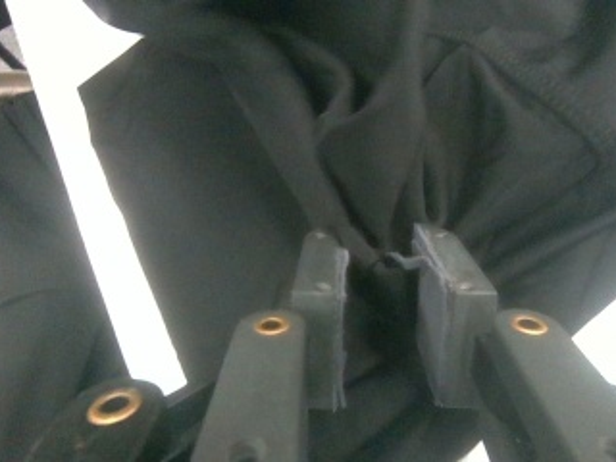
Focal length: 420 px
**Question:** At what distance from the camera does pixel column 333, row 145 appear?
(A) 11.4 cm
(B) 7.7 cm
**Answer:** A

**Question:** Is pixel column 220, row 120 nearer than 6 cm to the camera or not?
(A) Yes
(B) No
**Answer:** B

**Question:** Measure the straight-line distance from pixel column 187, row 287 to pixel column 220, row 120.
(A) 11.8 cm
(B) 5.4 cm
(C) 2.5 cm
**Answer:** B

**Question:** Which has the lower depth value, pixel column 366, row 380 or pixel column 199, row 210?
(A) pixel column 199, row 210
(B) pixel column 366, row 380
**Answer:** B

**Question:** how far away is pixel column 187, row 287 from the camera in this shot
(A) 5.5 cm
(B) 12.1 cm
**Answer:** B

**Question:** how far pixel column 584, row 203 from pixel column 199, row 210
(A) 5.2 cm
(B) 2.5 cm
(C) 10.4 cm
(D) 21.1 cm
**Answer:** C

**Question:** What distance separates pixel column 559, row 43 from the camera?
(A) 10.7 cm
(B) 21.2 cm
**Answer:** A

